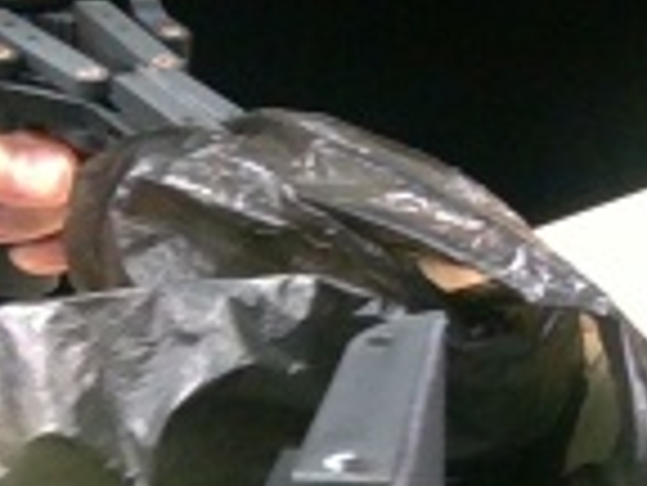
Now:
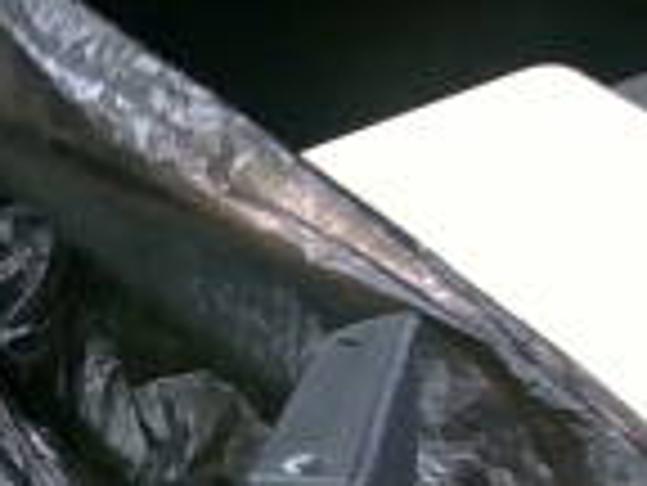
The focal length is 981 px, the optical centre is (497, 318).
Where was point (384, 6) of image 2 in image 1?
[505, 112]
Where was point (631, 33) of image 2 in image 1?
out of view
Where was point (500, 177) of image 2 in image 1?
out of view
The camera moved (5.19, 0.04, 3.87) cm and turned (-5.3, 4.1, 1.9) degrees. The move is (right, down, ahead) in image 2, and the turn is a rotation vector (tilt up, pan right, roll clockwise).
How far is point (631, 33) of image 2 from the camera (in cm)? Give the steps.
In image 1: out of view, so can't triangulate
Depth by eye ≈ 149.5 cm
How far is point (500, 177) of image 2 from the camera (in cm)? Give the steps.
In image 1: out of view, so can't triangulate
Depth by eye ≈ 58.6 cm
